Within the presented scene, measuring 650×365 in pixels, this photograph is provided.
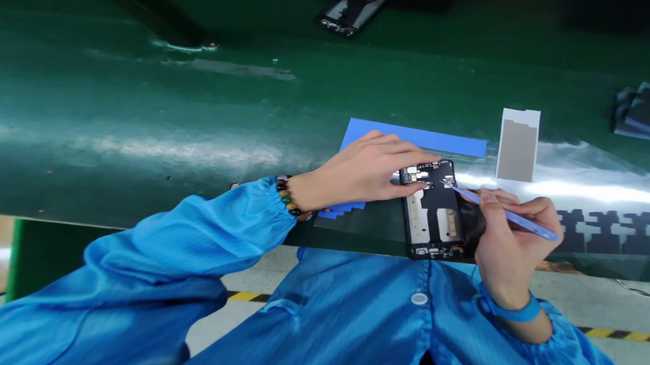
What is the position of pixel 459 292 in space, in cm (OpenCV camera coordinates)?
(17.0, 18.4, 26.5)

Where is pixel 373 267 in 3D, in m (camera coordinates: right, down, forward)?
(0.073, 0.158, 0.320)

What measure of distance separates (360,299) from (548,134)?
0.383 m

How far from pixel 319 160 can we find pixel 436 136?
0.172 metres

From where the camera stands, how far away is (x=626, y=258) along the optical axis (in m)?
0.222

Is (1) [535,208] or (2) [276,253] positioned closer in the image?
(1) [535,208]

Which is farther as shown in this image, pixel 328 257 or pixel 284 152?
pixel 328 257

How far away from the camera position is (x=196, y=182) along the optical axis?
0.340m

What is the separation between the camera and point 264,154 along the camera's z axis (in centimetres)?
31.9

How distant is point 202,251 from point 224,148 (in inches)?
6.73

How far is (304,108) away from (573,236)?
1.458 feet

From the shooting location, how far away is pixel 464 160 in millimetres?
259

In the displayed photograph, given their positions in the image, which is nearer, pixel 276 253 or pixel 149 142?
pixel 149 142

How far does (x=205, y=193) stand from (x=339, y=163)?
0.669 feet

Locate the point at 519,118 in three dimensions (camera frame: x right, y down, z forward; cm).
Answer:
(27.9, -12.1, 23.9)

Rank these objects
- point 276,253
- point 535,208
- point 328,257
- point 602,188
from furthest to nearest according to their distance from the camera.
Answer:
point 276,253
point 328,257
point 602,188
point 535,208

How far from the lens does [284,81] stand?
313 mm

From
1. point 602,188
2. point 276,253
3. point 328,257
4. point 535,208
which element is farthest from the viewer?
point 276,253

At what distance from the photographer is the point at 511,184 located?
0.248 m

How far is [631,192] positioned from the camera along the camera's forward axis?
0.213 metres

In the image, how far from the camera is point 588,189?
8.87 inches

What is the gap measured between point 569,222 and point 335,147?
1.157ft

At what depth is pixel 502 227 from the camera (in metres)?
0.187
